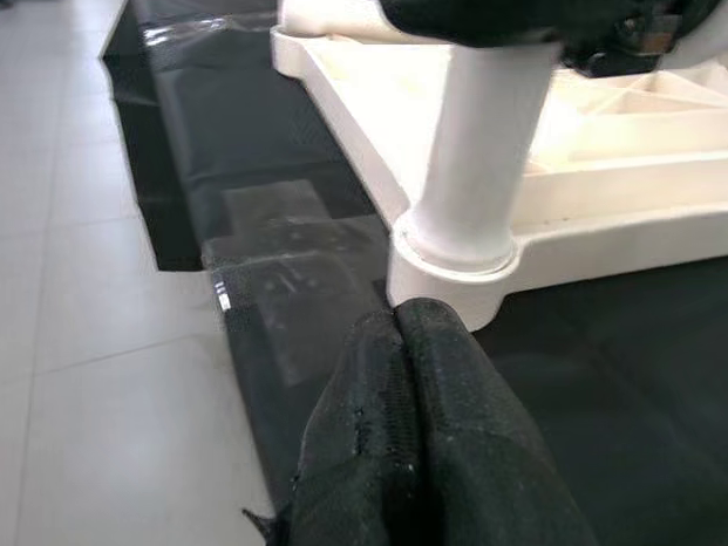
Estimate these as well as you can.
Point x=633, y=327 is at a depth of 20.8 centimeters.
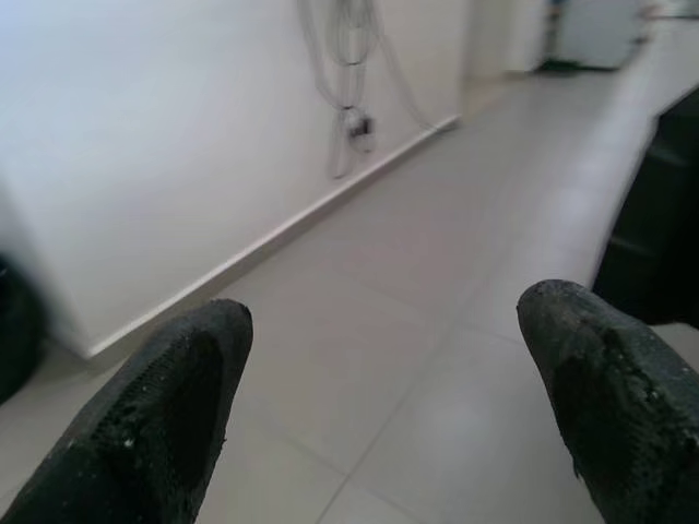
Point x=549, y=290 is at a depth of 9.3 centimeters.
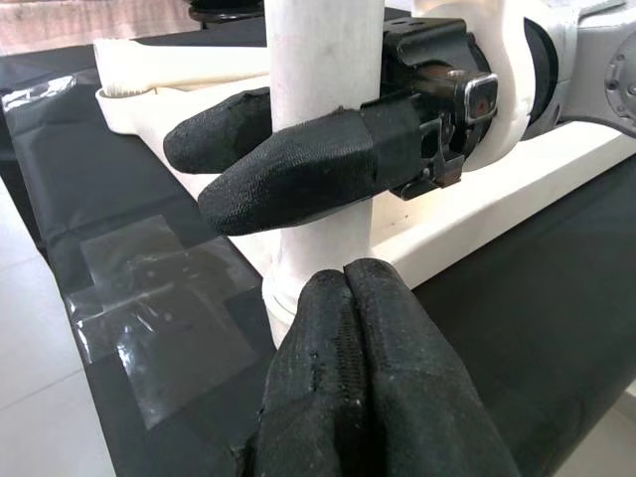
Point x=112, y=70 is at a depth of 34.8 centimeters.
